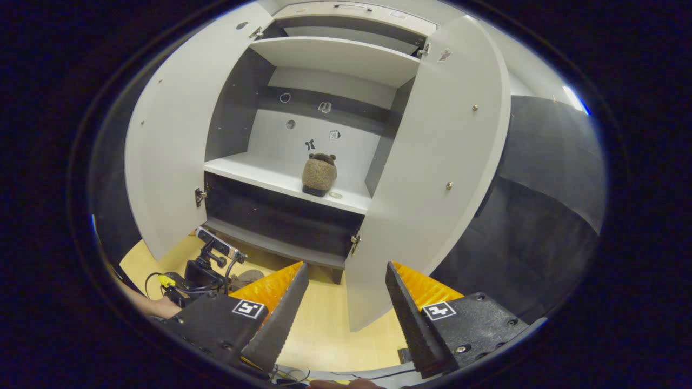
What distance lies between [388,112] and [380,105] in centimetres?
4.1

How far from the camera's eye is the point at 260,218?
53.3 cm

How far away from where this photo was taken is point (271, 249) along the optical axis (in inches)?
16.49

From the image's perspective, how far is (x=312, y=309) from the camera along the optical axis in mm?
381

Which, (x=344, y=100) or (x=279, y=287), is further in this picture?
(x=344, y=100)

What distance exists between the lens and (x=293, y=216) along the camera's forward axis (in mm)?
607

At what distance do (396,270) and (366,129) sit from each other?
59.0 centimetres

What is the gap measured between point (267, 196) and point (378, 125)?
52.6 cm

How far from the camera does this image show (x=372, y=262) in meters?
0.264

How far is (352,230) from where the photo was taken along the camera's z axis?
0.633 meters

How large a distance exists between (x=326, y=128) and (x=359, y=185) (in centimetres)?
26.9

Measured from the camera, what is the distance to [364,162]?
643 mm

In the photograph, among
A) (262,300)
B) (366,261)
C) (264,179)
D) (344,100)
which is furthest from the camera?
(344,100)

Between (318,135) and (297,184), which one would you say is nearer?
(297,184)

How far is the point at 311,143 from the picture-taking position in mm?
613

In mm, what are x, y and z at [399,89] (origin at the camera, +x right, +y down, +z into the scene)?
(185, -435, 477)

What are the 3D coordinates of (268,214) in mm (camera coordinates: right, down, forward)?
(-279, 65, 570)

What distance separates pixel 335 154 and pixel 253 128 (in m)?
0.364

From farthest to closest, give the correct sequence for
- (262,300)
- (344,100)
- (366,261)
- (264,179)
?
(344,100) > (264,179) > (366,261) > (262,300)

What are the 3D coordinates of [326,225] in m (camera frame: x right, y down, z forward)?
(-0.074, 0.111, 0.618)

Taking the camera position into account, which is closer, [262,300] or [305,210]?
[262,300]

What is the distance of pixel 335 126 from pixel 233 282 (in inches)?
25.62

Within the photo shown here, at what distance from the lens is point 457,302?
0.062 meters
